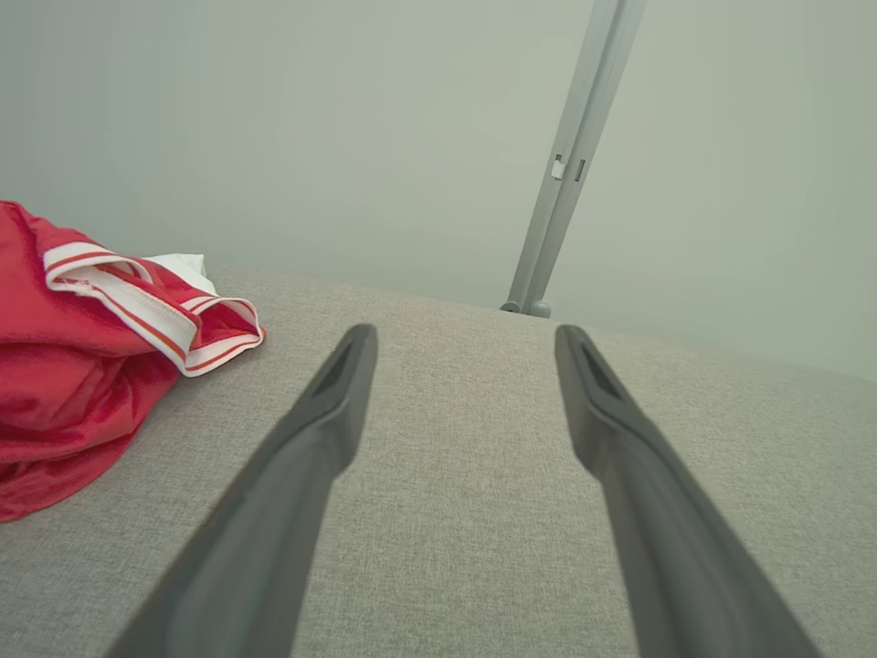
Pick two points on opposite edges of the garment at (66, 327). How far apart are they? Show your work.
Real span ~ 13.1 cm
Edge pixels: (66, 228), (66, 496)
Span in pixels = 496 - 228 = 268 px
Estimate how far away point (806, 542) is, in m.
0.282
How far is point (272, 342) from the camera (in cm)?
34.8
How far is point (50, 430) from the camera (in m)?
0.201
